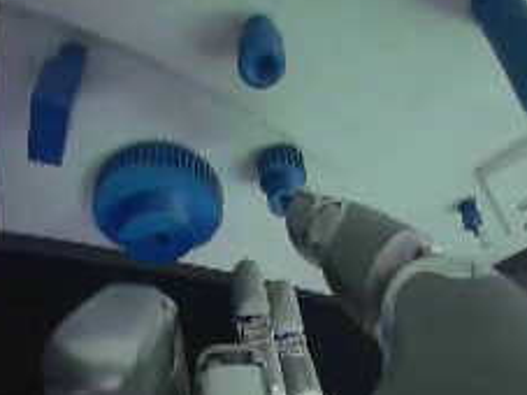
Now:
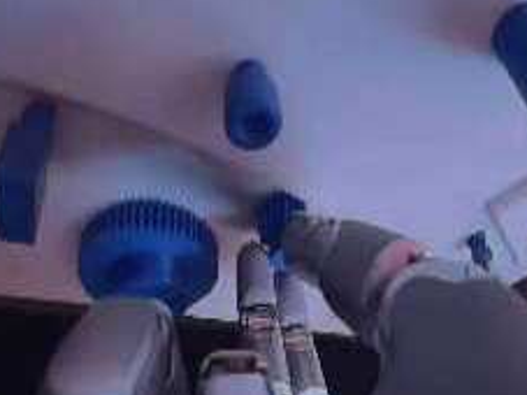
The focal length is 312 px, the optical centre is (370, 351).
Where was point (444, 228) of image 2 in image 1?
[438, 195]
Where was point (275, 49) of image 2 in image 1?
[279, 4]
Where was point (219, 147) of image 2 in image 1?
[231, 89]
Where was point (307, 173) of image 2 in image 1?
[309, 127]
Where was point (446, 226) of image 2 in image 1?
[440, 194]
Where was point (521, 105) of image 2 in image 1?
[502, 70]
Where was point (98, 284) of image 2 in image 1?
[112, 222]
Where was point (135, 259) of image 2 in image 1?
[148, 196]
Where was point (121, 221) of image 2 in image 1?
[138, 159]
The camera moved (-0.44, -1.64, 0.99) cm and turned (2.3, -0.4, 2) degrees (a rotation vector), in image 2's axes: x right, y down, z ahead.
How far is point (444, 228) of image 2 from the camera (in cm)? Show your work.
Match in image 1: (438, 195)
Lens distortion: too large to triangulate
Depth ≈ 17.5 cm
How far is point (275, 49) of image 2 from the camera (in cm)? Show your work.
Match in image 1: (279, 4)
Lens distortion: too large to triangulate
Depth ≈ 5.8 cm
